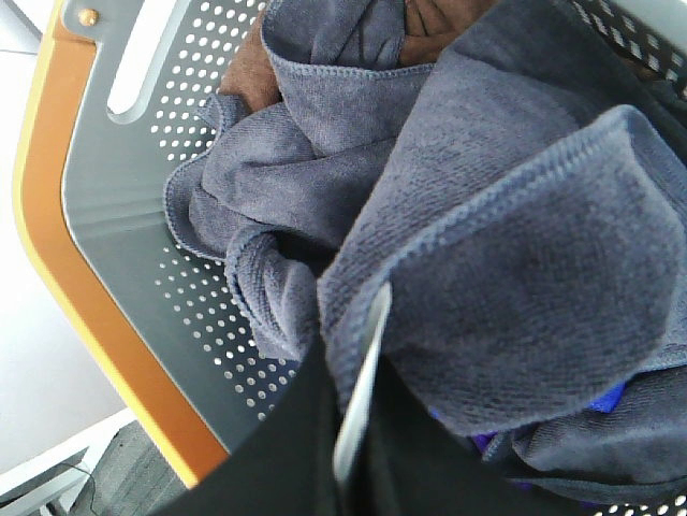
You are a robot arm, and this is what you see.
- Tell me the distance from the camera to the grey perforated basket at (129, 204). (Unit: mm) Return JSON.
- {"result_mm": 337}
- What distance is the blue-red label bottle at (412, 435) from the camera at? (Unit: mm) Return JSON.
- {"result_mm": null}
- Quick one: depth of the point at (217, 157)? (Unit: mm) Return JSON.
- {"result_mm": 315}
